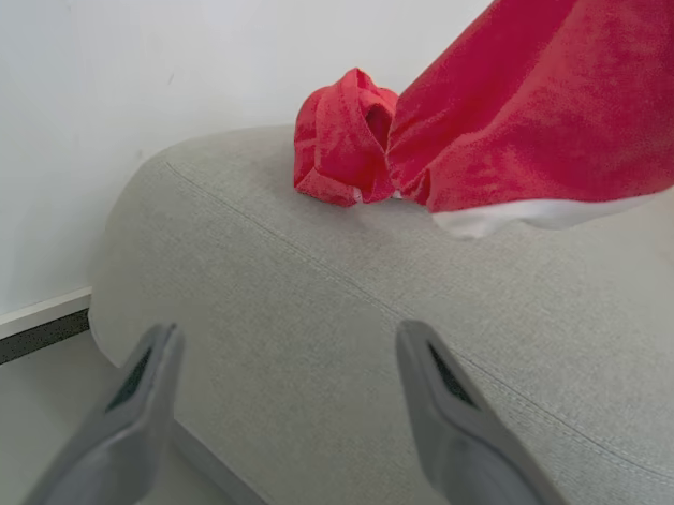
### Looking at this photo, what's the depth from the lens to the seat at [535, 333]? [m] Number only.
0.395

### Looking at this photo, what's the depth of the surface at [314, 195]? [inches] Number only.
18.0

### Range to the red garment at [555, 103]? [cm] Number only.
28.2

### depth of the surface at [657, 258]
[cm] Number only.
58.7

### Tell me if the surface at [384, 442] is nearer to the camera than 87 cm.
yes

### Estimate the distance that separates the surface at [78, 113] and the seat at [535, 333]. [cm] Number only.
49.1

